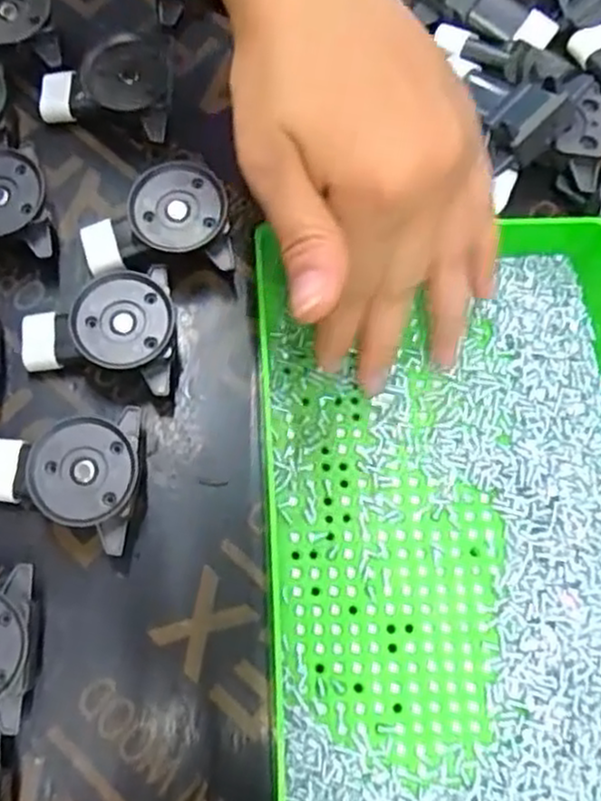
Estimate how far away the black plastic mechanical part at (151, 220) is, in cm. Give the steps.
Endpoints: (80, 229), (229, 229)
Actual size ≈ 6.8 cm
Size in the image = 229 − 80 = 149 px
Focal length ≈ 720 px
Distance from the camera = focal length × actual size / size in the image = 720 × 6.8 / 149 = 32.9 cm
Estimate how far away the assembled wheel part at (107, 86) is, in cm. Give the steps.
Endpoints: (41, 87), (172, 87)
Actual size ≈ 6.3 cm
Size in the image = 172 − 41 = 131 px
Distance from the camera = focal length × actual size / size in the image = 720 × 6.3 / 131 = 34.6 cm
